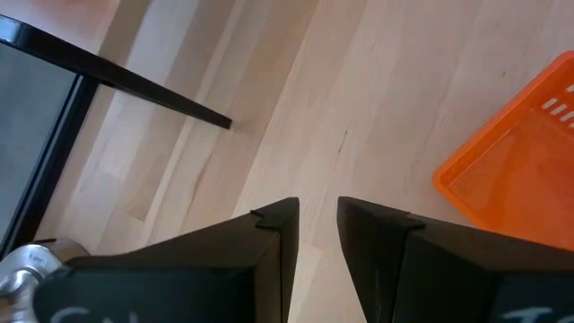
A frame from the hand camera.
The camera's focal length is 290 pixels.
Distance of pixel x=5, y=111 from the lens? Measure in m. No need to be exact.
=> It's about 0.40 m away.
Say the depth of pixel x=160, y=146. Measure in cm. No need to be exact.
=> That's 32 cm.
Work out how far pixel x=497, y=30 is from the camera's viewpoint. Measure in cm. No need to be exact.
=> 24 cm.
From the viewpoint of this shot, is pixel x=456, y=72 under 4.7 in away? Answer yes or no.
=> No
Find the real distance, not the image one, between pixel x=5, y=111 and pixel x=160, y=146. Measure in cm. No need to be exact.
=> About 27 cm.
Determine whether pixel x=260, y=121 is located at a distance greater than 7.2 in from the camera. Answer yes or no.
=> Yes
